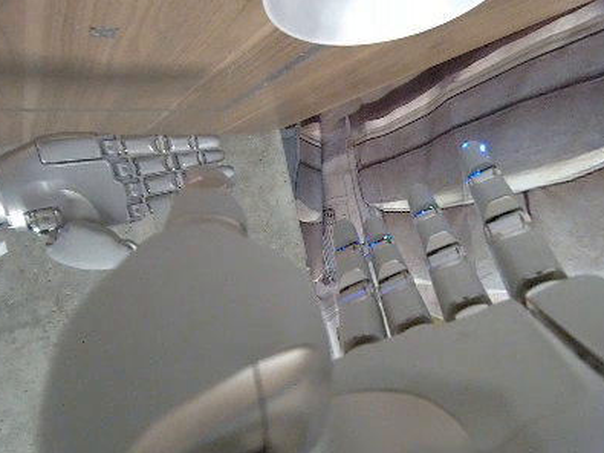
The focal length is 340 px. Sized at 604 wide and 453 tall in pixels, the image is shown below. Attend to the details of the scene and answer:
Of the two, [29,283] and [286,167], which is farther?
[286,167]

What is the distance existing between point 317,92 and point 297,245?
1.379ft

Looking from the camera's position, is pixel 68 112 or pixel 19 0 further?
pixel 68 112

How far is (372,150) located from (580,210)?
16.44 inches

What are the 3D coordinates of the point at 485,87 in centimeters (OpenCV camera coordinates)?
(29.8, -20.6, 51.1)

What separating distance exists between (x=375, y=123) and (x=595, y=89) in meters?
0.400

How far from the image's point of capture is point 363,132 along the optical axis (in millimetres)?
747

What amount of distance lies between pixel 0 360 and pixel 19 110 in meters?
0.435

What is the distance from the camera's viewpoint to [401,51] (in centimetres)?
46.9

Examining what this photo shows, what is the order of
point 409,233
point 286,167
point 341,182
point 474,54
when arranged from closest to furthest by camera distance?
point 474,54 → point 409,233 → point 341,182 → point 286,167

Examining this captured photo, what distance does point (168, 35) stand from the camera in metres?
0.358

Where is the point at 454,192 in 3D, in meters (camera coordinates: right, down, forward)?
(0.282, -0.058, 0.585)

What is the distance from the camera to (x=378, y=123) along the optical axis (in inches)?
28.32

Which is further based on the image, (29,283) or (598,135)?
(29,283)

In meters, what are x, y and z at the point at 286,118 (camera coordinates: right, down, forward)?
(-0.026, -0.221, 0.789)

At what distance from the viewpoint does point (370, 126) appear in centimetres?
73.2

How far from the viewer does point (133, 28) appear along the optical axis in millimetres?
340

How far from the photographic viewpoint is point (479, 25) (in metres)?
0.413

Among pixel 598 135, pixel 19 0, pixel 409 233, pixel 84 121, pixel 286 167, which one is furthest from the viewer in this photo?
pixel 286 167

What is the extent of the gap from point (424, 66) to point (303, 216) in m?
0.467

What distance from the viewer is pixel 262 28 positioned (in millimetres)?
361

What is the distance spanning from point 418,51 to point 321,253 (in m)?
0.525

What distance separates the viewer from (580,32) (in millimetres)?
403
